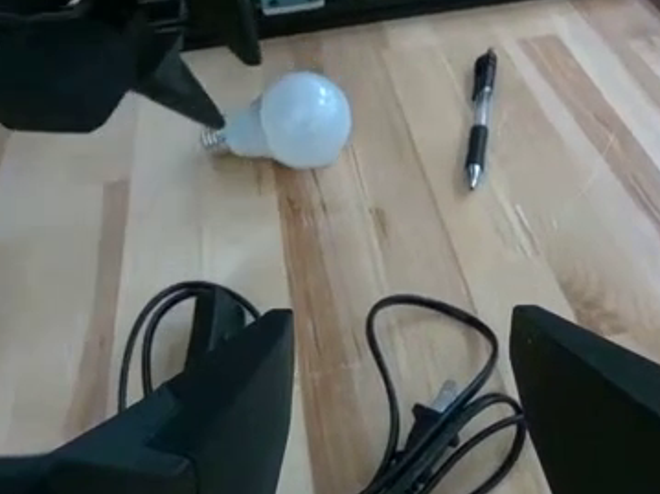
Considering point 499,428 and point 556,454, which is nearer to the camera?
point 556,454

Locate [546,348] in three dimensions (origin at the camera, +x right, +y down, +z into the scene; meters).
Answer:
(0.033, 0.015, 0.090)

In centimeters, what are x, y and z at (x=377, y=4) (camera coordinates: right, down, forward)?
(3.9, -19.7, 48.0)

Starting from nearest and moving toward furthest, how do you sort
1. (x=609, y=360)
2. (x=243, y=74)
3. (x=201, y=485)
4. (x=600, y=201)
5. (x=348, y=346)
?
1. (x=201, y=485)
2. (x=609, y=360)
3. (x=348, y=346)
4. (x=600, y=201)
5. (x=243, y=74)

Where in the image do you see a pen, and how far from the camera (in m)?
[478, 112], 0.390 m

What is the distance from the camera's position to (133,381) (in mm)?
296

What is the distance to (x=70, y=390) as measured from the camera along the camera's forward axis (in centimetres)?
29.7

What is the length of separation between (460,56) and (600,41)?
0.357ft

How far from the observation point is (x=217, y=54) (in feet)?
1.564

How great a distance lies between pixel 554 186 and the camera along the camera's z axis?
34.9cm

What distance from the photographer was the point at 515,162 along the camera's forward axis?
365 mm

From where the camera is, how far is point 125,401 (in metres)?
0.289

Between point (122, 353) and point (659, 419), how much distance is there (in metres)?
0.283

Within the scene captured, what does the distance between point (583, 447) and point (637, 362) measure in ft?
0.045

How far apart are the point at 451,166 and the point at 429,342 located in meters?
0.127

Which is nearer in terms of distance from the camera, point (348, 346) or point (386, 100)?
point (348, 346)

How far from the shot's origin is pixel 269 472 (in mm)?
87

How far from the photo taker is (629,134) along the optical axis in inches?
14.58
